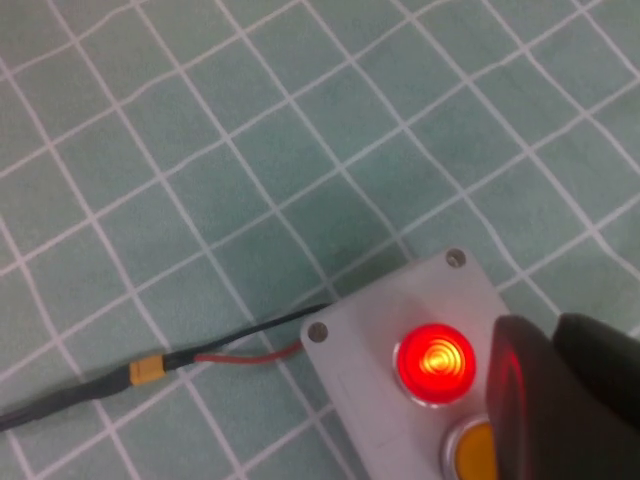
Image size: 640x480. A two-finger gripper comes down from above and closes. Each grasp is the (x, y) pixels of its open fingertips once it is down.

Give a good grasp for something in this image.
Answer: [[340, 359], [526, 377]]

